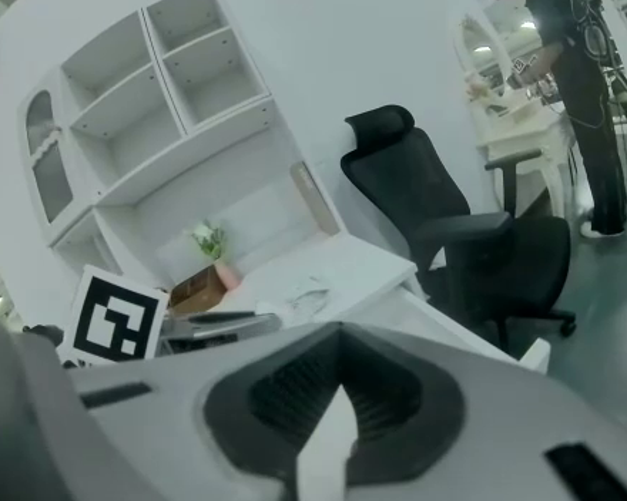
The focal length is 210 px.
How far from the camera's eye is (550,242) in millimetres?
456

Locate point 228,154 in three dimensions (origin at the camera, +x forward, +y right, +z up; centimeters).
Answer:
(78.7, -34.4, 36.7)

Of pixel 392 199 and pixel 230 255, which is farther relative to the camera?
pixel 230 255

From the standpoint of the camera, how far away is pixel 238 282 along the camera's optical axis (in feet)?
2.71

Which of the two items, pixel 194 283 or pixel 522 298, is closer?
pixel 522 298

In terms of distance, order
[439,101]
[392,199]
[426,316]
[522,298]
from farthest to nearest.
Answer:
[439,101], [392,199], [522,298], [426,316]

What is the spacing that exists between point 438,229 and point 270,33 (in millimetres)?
1055

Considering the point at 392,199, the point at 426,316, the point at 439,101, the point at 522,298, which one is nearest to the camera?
the point at 426,316

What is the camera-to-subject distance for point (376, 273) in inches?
15.52

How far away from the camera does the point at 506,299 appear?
455mm

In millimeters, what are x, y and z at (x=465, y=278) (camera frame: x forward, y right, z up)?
(496, 404, -87)

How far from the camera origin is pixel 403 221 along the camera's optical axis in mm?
746

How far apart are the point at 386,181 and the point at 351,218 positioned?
0.762 feet

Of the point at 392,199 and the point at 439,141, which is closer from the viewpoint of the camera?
the point at 392,199

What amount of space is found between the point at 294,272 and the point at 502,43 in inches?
86.70

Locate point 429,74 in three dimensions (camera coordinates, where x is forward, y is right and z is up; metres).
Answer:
(0.819, 0.603, 0.949)

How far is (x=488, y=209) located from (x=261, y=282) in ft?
4.39

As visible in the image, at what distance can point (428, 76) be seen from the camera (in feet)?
2.69

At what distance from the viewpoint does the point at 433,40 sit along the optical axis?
0.77 m

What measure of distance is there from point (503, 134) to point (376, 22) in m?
0.94

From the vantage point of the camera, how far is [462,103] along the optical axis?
0.89 metres

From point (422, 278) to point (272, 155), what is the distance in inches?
31.16

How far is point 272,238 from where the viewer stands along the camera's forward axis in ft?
2.90
